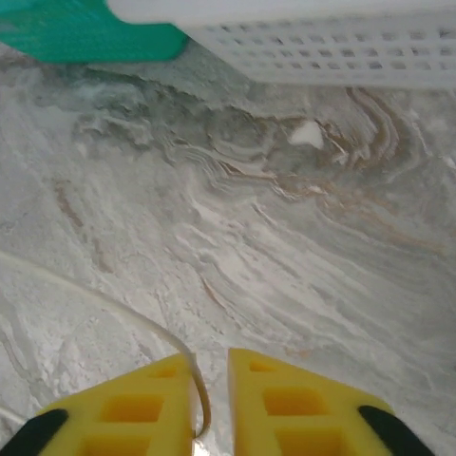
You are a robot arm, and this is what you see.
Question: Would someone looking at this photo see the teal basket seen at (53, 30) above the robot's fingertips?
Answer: Yes.

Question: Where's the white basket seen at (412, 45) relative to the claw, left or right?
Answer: Pretty sure it's right.

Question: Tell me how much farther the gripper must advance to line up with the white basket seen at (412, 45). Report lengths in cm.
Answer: Looks like 10.2 cm.

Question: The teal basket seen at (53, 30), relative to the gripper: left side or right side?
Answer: Easy: left.

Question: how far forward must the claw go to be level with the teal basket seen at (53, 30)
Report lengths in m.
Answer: 0.260 m from the fingertips.

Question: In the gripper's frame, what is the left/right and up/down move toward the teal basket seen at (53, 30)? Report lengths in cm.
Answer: The in-plane displacement from the gripper axis to the teal basket seen at (53, 30) amounts to 12.2 cm to the left and 8.9 cm up.

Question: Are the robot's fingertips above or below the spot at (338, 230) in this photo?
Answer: The robot's fingertips appear below the spot at (338, 230) in the photo.

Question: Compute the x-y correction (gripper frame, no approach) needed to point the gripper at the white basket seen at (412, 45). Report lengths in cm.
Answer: Go 8.5 cm to the right and 7.6 cm up.

